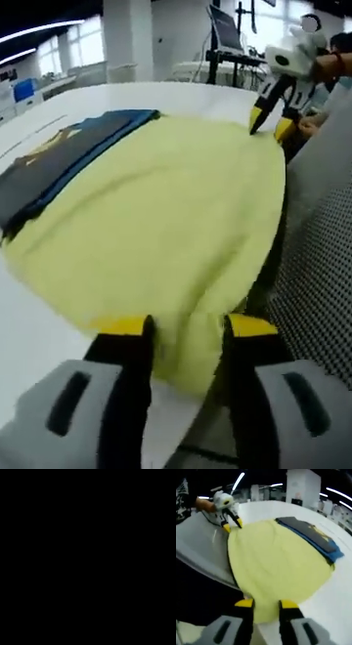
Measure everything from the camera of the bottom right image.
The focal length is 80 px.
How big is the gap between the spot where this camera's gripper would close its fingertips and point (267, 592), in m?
0.01

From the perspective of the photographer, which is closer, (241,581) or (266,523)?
(241,581)

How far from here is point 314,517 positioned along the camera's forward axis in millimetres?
475

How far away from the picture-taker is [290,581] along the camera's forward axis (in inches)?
5.60

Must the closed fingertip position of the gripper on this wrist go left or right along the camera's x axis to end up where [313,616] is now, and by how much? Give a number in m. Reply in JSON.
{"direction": "right", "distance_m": 0.077}

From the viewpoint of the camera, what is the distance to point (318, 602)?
0.10m

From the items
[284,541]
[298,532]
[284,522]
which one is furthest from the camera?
[284,522]

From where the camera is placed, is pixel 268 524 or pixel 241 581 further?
pixel 268 524

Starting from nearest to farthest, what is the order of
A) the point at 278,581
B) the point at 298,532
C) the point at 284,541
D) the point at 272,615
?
the point at 272,615 → the point at 278,581 → the point at 284,541 → the point at 298,532

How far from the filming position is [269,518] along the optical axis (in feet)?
1.25

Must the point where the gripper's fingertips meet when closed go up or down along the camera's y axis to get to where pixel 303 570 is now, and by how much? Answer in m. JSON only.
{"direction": "up", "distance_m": 0.037}

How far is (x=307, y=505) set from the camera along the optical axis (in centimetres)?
196.9

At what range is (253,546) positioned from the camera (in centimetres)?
22.0

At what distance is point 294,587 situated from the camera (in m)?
0.13

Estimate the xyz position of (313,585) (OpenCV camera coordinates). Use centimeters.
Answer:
(10.3, 5.7, 12.9)

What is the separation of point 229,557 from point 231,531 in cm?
15.6

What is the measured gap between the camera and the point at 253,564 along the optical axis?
0.576 ft

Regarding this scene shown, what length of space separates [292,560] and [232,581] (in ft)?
0.47

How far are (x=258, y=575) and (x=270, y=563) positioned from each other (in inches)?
1.72

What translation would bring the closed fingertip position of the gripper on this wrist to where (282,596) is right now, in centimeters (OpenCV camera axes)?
(2.0, 0.4, 0.0)

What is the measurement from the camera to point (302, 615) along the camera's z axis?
0.06 metres

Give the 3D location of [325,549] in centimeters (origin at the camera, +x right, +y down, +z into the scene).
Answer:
(21.3, -3.3, 20.5)

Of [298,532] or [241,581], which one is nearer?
[241,581]

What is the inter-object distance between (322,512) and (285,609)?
2.93 metres

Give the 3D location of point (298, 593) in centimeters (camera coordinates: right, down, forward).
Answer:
(6.5, 6.7, 12.3)

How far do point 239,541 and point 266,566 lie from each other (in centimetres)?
13.1

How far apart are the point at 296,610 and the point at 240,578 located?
113mm
